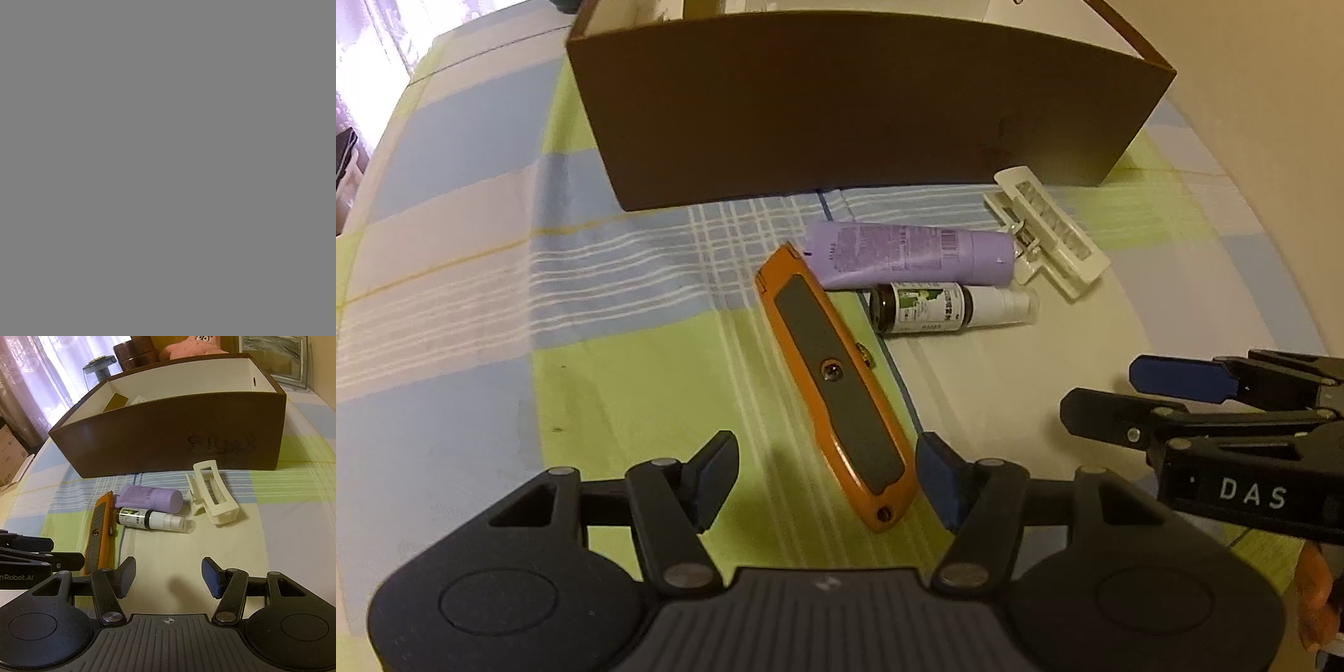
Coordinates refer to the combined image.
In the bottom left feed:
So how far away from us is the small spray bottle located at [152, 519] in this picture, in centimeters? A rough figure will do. 23 centimeters
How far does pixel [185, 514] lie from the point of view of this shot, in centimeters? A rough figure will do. 24 centimeters
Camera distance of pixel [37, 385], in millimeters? 1172 millimeters
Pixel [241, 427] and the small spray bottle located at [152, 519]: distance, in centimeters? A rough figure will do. 15 centimeters
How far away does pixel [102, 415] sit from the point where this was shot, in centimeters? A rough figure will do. 22 centimeters
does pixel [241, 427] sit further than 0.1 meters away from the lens Yes
